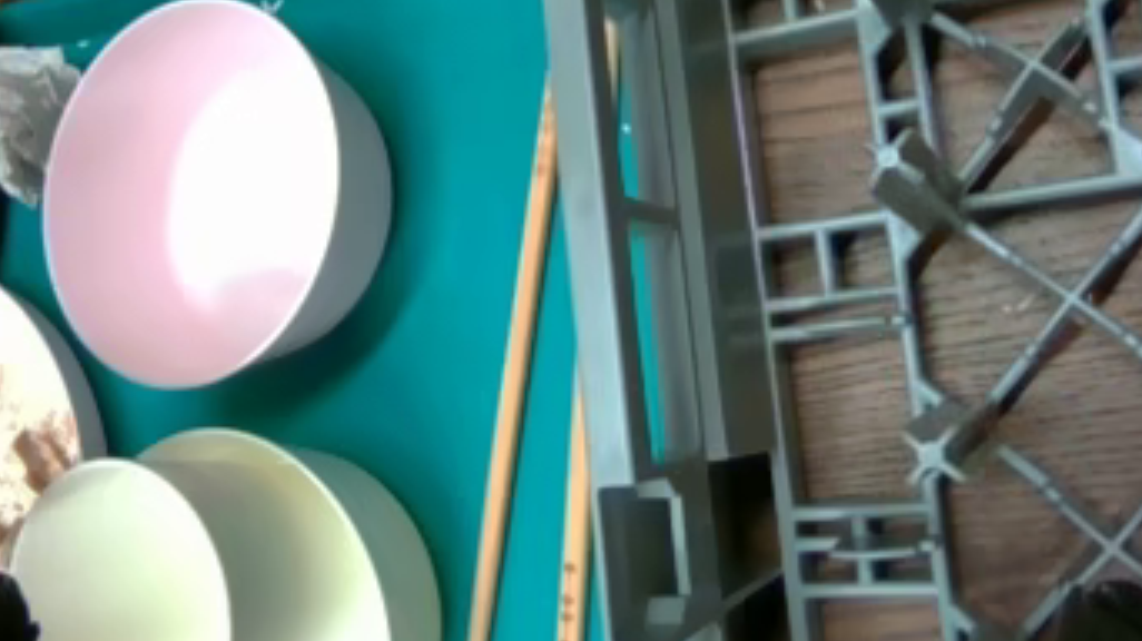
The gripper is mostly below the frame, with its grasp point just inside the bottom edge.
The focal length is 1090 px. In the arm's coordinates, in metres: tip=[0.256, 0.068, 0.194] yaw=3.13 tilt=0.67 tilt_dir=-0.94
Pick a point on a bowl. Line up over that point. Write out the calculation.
Bowl: at (218, 181)
Spot straight below the gripper: (885, 442)
Offset right in the image ~ -0.222 m
Offset up in the image ~ 0.079 m
Image right, in the arm's axes = (cos(yaw), sin(yaw)) = (cos(3.13), sin(3.13)) = (-1.000, 0.012)
Image up, in the arm's axes = (-sin(yaw), cos(yaw)) = (-0.012, -1.000)
Move = offset right * image right + offset up * image up = -0.222 * (-1.000, 0.012) + 0.079 * (-0.012, -1.000) = (0.221, -0.082) m
New position = tip + move = (0.256, 0.068) + (0.221, -0.082) = (0.477, -0.014) m
Distance to move = sqrt(0.221**2 + (-0.082)**2) = 0.236 m
Lined up to begin with (within 0.02 m)? 0.236 >= 0.02, so no
